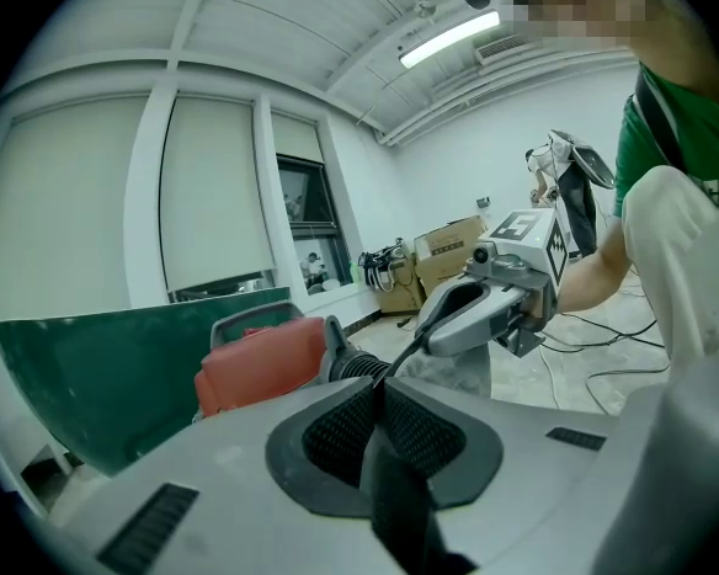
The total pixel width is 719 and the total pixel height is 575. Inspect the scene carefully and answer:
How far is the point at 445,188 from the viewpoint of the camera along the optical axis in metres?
2.39

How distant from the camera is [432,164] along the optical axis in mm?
2408

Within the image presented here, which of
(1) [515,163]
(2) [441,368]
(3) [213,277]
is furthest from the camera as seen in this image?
(1) [515,163]

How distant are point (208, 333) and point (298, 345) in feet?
1.43

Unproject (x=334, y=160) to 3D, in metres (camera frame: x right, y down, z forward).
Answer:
(-0.302, -1.422, 1.861)

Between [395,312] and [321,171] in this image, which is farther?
[321,171]

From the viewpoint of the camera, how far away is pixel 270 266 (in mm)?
1390

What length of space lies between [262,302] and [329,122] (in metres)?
2.36

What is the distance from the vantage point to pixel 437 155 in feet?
7.64

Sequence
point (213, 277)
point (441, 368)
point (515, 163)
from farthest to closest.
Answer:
point (515, 163) → point (213, 277) → point (441, 368)

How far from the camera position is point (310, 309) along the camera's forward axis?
1.38 meters

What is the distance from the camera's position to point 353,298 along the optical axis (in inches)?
66.60

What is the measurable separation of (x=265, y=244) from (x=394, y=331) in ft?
3.96

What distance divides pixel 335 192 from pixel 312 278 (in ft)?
3.28

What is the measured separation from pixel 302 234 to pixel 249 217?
1.718 ft

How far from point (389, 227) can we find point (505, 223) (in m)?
2.20

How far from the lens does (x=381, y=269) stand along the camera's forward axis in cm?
164.7

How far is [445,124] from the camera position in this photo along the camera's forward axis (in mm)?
2114

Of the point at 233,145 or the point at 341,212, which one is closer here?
the point at 233,145

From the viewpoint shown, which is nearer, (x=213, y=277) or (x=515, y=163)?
(x=213, y=277)

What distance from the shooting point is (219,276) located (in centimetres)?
112.6

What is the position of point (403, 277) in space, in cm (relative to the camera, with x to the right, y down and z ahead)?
(36.4, -8.3, 152.0)

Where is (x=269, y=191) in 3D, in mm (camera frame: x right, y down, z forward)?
(-722, -754, 1317)
